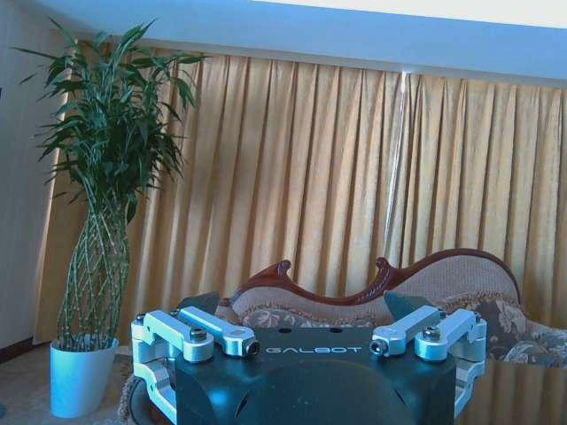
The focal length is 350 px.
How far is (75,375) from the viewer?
1772 millimetres

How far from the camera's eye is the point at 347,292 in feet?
8.28

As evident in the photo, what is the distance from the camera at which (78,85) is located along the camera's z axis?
1.79 m

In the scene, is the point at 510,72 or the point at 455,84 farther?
the point at 455,84

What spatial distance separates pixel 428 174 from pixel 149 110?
198.2cm

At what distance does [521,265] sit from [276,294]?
1.89 m

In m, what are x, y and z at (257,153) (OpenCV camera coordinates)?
(-0.208, -0.479, 2.625)

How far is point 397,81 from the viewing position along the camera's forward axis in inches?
103.28

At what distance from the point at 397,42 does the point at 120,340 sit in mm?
2779

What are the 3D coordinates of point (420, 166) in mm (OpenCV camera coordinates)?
(1016, -379, 2612)

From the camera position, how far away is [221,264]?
2.61m

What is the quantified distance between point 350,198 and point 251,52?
1310mm

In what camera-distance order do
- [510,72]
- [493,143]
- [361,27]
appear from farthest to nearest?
[493,143]
[510,72]
[361,27]

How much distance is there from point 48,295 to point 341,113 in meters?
2.56

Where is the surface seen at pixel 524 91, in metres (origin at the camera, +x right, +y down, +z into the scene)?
(1.824, -0.957, 2.629)

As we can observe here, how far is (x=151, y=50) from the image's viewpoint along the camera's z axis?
8.522 ft

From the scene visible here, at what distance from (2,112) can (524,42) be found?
122.33 inches

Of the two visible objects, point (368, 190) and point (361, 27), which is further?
point (368, 190)

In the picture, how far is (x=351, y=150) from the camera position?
2.60 meters

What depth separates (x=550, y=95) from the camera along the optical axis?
2633 millimetres

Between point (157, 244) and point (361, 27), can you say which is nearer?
point (361, 27)

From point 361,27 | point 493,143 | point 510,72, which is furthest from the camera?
point 493,143

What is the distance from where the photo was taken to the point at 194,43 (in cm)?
245.9
